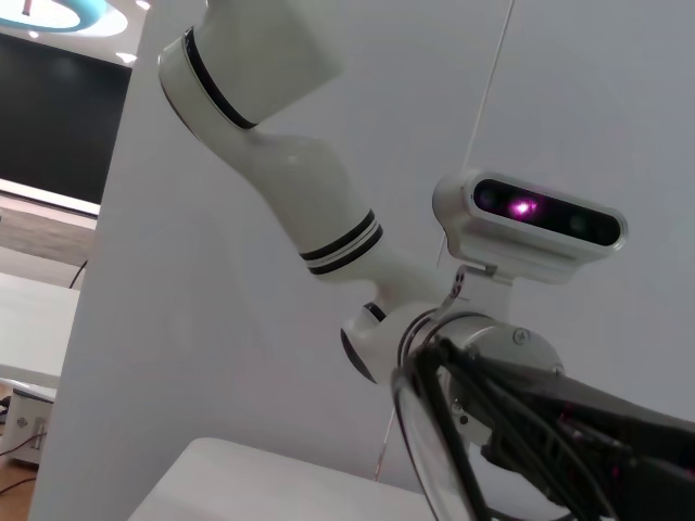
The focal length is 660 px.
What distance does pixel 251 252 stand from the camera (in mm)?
765

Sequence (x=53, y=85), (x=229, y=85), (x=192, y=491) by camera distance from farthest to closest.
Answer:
(x=53, y=85), (x=192, y=491), (x=229, y=85)

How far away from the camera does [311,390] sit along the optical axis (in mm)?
779

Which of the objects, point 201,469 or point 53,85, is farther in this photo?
point 53,85

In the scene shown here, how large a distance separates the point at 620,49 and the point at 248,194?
0.450 meters

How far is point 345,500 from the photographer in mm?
714

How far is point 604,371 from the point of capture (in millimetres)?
769

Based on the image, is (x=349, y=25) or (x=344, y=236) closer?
(x=344, y=236)

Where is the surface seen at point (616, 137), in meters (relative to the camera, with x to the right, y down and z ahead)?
(0.295, -0.141, 0.748)

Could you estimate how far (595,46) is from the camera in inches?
29.22

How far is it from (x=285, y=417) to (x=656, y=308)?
44.9 cm

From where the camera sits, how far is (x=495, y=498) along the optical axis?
0.783m

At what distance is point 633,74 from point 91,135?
2.407 m

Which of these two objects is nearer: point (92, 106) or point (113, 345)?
point (113, 345)

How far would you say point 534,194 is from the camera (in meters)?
0.345

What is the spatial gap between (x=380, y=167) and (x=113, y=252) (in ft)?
1.068

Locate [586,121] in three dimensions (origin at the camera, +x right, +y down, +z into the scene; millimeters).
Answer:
(261, -159, 747)

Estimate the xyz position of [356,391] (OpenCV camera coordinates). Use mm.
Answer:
(2, 153, 778)

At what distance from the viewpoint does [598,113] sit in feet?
2.449

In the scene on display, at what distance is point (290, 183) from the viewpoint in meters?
0.404

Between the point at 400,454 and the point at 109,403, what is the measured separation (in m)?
0.350

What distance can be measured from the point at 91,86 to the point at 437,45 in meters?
2.302

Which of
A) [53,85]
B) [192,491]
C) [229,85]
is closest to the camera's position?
[229,85]
